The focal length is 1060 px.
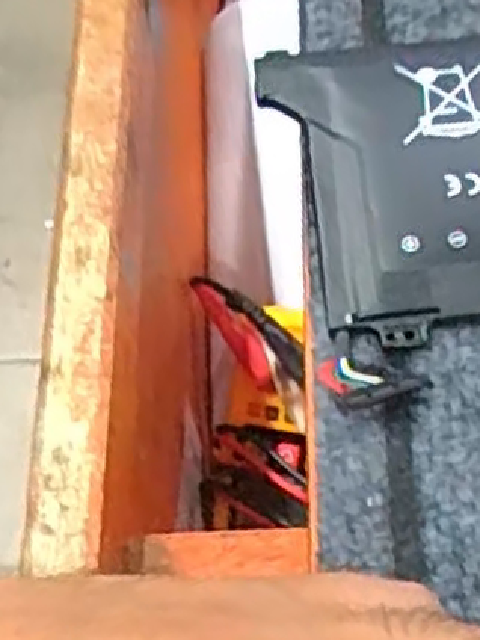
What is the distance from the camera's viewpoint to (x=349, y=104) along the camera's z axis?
0.948 feet

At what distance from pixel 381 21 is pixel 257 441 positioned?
0.490 feet

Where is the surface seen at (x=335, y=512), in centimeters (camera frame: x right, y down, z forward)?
(2.1, 4.3, 23.2)

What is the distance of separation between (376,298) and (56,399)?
0.080 metres

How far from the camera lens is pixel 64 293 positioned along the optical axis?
0.276 m

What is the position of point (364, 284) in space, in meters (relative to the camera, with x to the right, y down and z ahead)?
(0.030, -0.008, 0.258)

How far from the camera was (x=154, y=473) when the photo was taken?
0.985 feet

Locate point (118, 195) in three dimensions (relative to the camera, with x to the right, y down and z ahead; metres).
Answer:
(-0.031, -0.032, 0.292)

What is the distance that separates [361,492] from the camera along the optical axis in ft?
0.765

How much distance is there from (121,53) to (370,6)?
7.2 cm

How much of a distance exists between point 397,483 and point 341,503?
1.3 centimetres

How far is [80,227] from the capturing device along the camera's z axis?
0.288 metres

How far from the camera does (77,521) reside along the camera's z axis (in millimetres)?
240

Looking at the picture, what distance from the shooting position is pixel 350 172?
0.275 m

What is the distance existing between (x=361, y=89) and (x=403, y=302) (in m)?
0.069

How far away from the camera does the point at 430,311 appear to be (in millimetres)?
252

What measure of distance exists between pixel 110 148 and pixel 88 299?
4.7 centimetres

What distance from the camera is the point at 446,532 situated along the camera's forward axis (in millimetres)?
225
